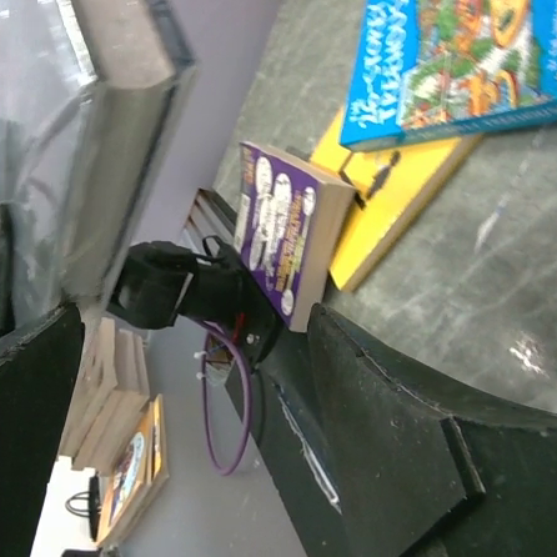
Prompt: If the yellow book at <396, 181> were slid straight toward the purple book at <294, 204>, would it move left or right across the image?
Response: left

Prompt: If this photo were flipped horizontally, would the purple book at <294, 204> appear on the left or right side of the gripper?
Response: left

